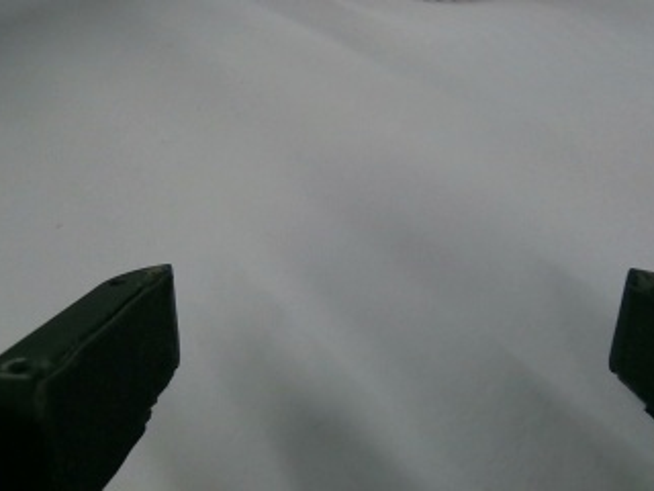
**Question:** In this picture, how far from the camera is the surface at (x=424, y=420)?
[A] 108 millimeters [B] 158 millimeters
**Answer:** A

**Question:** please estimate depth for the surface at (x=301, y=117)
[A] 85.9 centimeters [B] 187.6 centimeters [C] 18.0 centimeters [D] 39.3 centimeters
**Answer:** C

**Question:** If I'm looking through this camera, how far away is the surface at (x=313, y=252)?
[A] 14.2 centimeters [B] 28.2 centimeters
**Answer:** A

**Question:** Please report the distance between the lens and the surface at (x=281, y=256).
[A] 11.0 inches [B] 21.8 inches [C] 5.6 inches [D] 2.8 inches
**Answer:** C

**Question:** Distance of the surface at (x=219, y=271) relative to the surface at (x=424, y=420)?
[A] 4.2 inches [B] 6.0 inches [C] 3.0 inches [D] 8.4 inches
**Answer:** C

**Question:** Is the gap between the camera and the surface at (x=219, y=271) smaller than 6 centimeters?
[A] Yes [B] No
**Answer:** B

